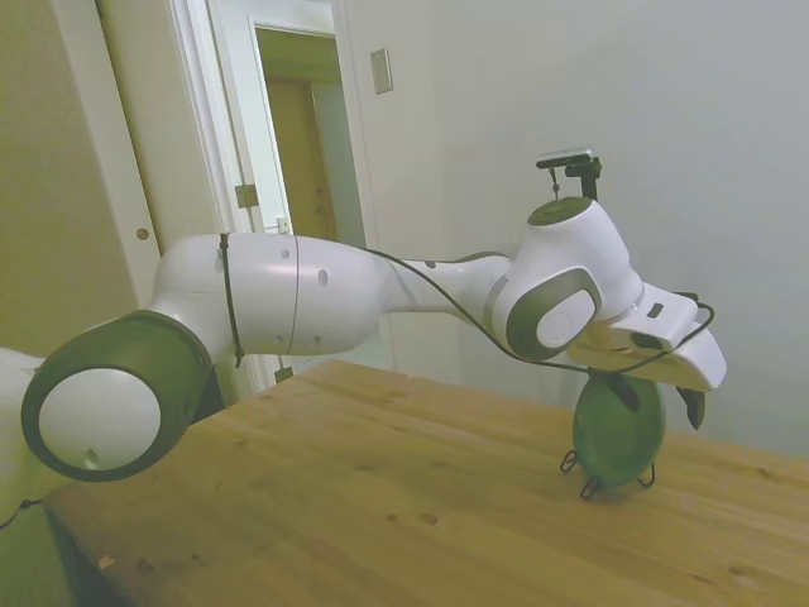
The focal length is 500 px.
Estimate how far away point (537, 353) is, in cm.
50.6
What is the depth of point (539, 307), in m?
0.487
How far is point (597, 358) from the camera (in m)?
0.649
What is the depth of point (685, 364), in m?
0.534
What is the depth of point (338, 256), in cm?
42.4
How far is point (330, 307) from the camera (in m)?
0.409
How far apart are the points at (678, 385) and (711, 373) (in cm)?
6.3
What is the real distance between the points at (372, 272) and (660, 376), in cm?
37.4
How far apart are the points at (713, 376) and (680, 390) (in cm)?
6.6
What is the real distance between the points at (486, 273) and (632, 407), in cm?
31.4
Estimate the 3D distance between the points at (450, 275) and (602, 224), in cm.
17.5
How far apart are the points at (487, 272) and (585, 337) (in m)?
0.142
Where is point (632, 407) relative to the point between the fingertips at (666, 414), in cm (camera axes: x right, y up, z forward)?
-3.3, 0.3, 2.8
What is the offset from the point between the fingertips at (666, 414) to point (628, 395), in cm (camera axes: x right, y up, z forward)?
-4.2, 2.2, 1.9
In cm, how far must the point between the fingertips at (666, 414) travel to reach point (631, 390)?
5.2
